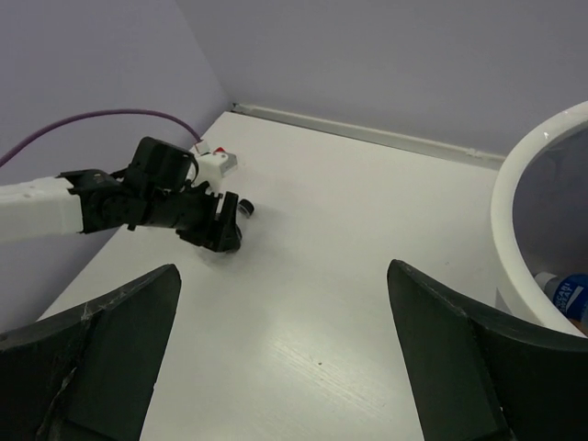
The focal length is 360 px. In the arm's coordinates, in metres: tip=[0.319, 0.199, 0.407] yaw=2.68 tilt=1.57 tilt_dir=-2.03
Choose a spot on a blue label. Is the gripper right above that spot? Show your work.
Blue label: at (571, 298)
Spot straight below the gripper: (386, 433)
Gap right in the image: about 0.218 m
Gap up in the image: about 0.097 m
Image right, in the arm's axes = (cos(yaw), sin(yaw)) = (cos(2.68), sin(2.68)) = (-0.895, 0.445)
Image up, in the arm's axes = (-sin(yaw), cos(yaw)) = (-0.445, -0.895)
Move = gap right * image right + gap up * image up = 0.218 * (-0.895, 0.445) + 0.097 * (-0.445, -0.895) = (-0.238, 0.010) m
Goal = tip + move = (0.319, 0.199) + (-0.238, 0.010) = (0.081, 0.209) m
Length of the move = sqrt((-0.238)^2 + 0.010^2) = 0.238 m
Lined up (within 0.02 m)? 0.238 >= 0.02, so no
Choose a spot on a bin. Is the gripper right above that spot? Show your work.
Bin: at (539, 195)
Spot straight below the gripper: (386, 433)
Gap right in the image: about 0.180 m
Gap up in the image: about 0.136 m
Image right, in the arm's axes = (cos(yaw), sin(yaw)) = (cos(2.68), sin(2.68)) = (-0.895, 0.445)
Image up, in the arm's axes = (-sin(yaw), cos(yaw)) = (-0.445, -0.895)
Move = gap right * image right + gap up * image up = 0.180 * (-0.895, 0.445) + 0.136 * (-0.445, -0.895) = (-0.222, -0.042) m
Goal = tip + move = (0.319, 0.199) + (-0.222, -0.042) = (0.097, 0.157) m
Length of the move = sqrt((-0.222)^2 + (-0.042)^2) = 0.226 m
Lined up (within 0.02 m)? 0.226 >= 0.02, so no
